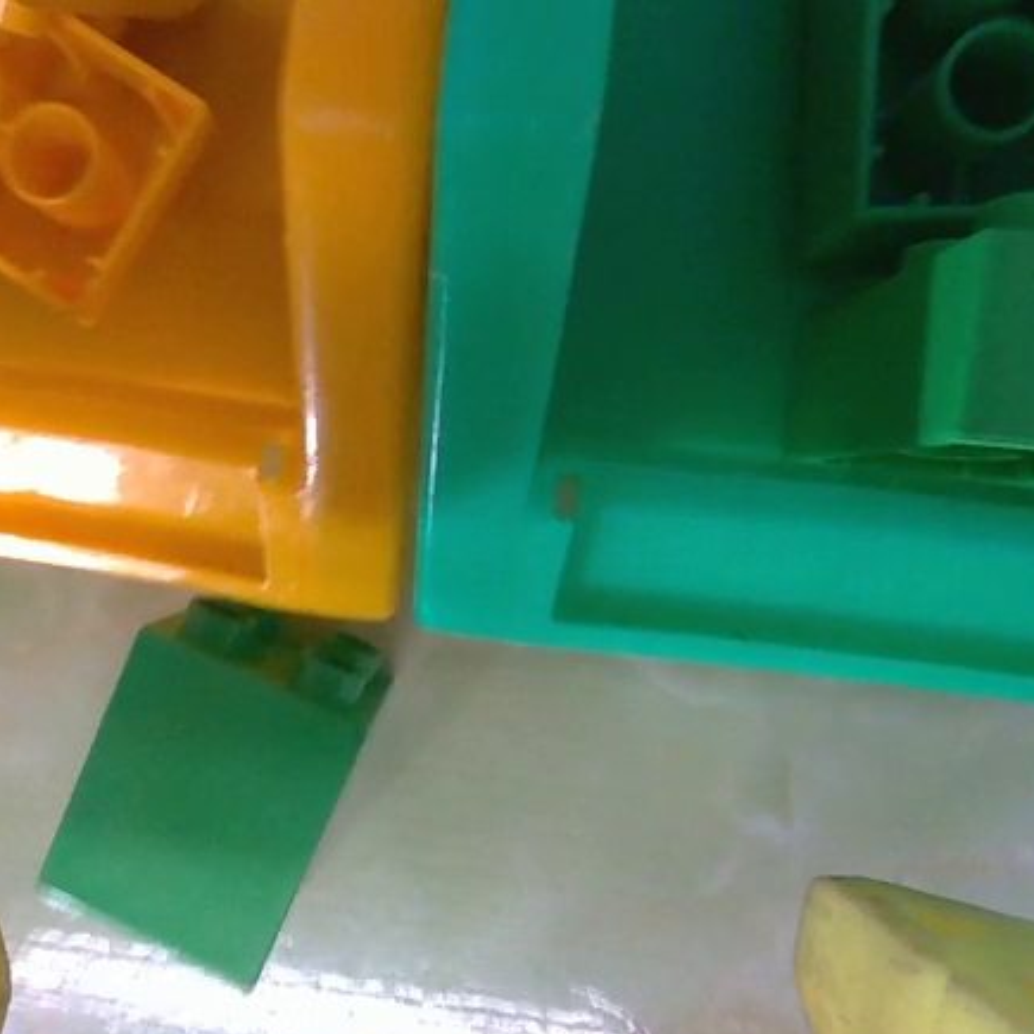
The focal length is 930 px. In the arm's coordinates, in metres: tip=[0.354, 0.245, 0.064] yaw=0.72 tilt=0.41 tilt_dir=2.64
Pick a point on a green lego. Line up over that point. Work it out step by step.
Green lego: at (207, 821)
Where the gripper would land: (445, 787)
Gap right in the picture ~ -0.027 m
Gap up in the picture ~ 0.005 m, after correcting for the viewing angle (in raw pixels, the point is below the landing spot)
Picture right, in the arm's axes = (cos(yaw), sin(yaw)) = (cos(0.72), sin(0.72)) = (0.752, 0.659)
Picture up, in the arm's axes = (-sin(yaw), cos(yaw)) = (-0.659, 0.752)
Move = gap right * picture right + gap up * picture up = -0.027 * (0.752, 0.659) + 0.005 * (-0.659, 0.752) = (-0.024, -0.014) m
New position = tip + move = (0.354, 0.245) + (-0.024, -0.014) = (0.330, 0.231) m
Length of the move = sqrt((-0.024)**2 + (-0.014)**2) = 0.028 m
Lined up to begin with (within 0.02 m)? 0.028 >= 0.02, so no
